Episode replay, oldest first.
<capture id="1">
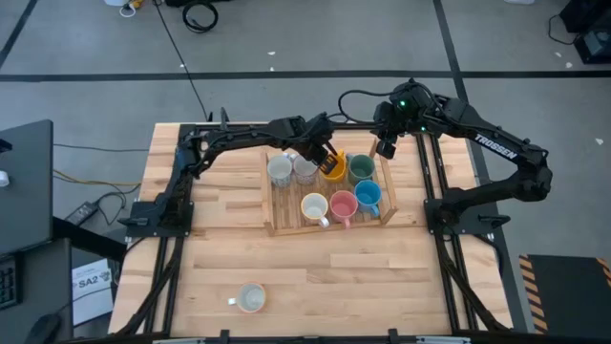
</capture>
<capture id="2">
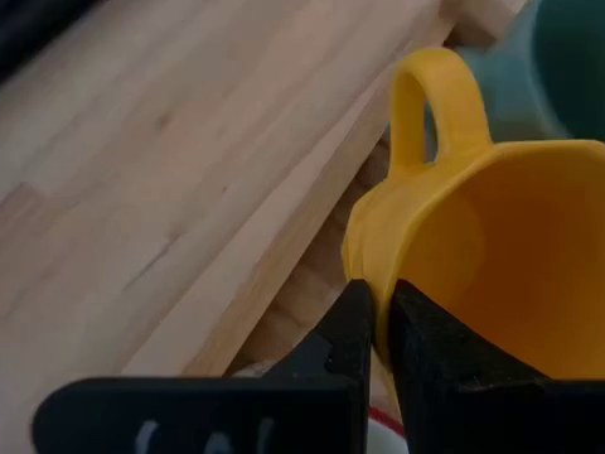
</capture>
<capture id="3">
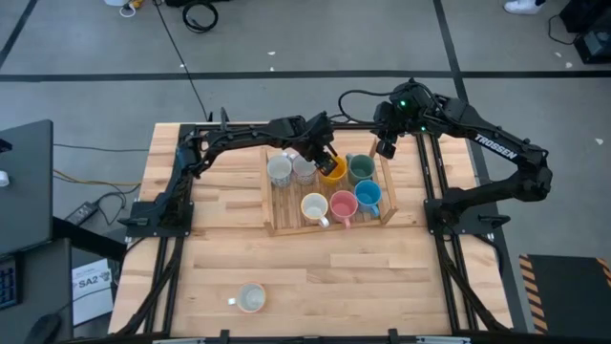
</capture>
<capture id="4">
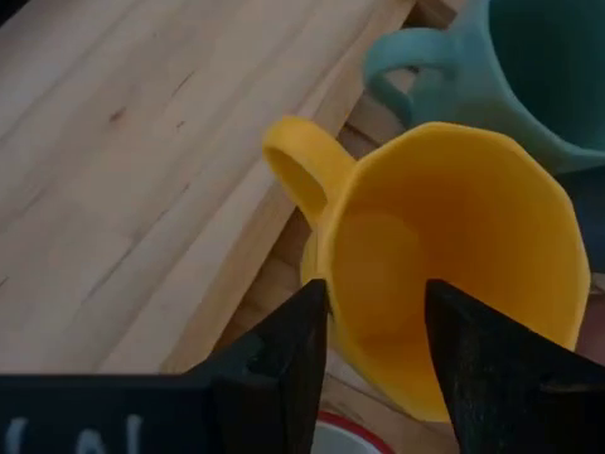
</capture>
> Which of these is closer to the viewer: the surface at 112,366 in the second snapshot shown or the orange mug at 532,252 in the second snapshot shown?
orange mug at 532,252 in the second snapshot shown
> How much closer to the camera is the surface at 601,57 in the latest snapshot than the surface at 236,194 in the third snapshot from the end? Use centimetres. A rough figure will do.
6
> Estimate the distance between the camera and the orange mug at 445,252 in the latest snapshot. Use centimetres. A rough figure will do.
18
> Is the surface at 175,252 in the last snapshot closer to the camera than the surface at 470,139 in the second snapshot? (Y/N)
N.
